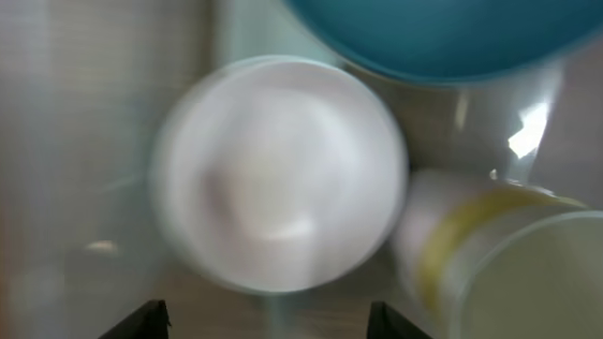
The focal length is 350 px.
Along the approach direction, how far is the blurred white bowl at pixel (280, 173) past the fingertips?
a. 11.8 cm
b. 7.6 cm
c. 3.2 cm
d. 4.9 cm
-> a.
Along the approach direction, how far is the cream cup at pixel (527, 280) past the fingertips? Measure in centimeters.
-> 2.2 cm
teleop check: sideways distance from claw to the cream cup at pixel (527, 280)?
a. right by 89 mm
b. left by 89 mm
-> a.
